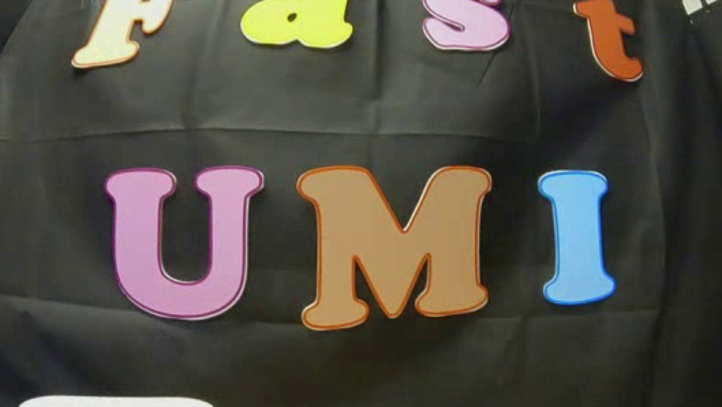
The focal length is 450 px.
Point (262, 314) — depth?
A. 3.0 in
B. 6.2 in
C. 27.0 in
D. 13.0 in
C

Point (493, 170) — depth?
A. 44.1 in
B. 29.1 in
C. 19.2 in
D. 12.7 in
B

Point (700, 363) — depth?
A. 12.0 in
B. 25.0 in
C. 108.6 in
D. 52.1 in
B

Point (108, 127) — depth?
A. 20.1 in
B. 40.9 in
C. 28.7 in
C

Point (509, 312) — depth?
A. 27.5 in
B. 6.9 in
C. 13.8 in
A

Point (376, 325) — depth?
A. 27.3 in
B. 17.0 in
A

